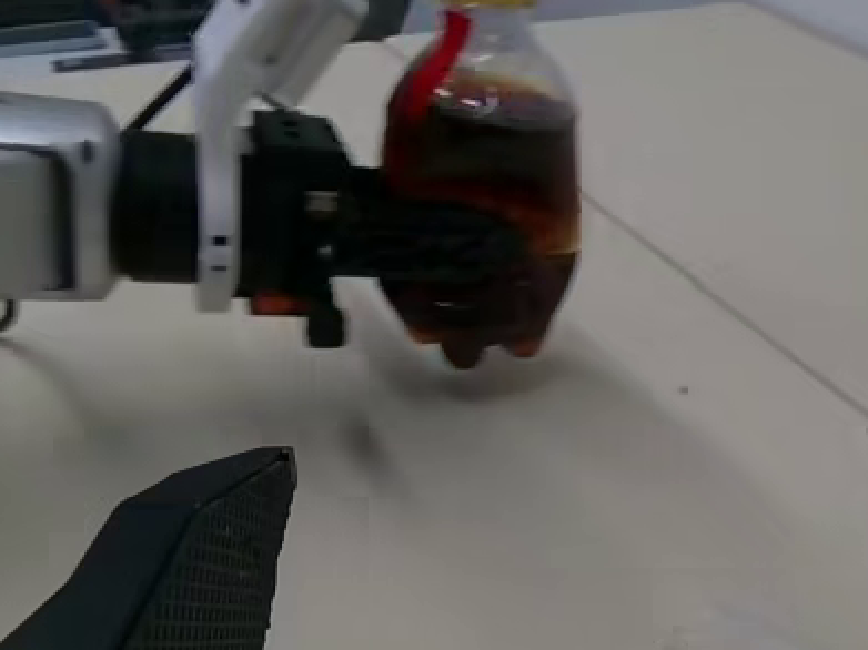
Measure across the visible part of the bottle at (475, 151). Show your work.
True size ~ 6.8 cm
Edges: (384, 150), (575, 153)
Size in the image = sqrt((575 - 384)**2 + (153 - 150)**2) = 191 px
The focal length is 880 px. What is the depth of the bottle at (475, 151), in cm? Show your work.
Depth = focal length * true size / size in the image = 880 * 6.8 / 191 = 31.3 cm
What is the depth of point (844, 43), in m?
0.746
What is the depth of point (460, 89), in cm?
28.9
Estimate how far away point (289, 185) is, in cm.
28.2
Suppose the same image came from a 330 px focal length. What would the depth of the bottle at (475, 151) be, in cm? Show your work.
Depth = focal length * true size / size in the image = 330 * 6.8 / 191 = 11.7 cm
